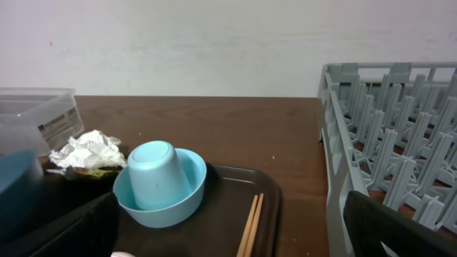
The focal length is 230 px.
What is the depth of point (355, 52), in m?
0.520
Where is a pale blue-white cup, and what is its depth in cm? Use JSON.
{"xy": [161, 186], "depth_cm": 26.6}
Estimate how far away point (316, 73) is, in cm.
56.1
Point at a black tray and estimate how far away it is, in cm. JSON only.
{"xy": [205, 235], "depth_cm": 27.4}
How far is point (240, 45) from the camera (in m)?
0.566
